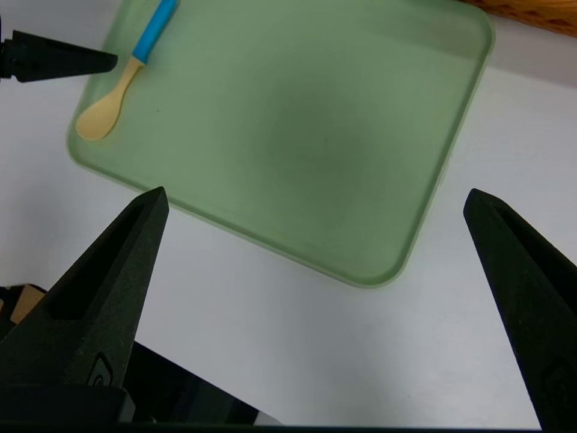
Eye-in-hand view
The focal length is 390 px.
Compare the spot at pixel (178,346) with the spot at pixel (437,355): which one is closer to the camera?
spot at pixel (437,355)
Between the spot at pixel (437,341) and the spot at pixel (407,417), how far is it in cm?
6.9
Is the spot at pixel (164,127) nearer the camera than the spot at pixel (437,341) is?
no
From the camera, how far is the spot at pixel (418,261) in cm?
34.1
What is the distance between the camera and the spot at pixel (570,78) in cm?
33.1
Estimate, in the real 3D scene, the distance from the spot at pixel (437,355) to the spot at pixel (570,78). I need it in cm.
26.0
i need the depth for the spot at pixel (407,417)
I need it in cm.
32.9
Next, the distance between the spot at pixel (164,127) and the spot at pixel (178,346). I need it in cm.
22.4
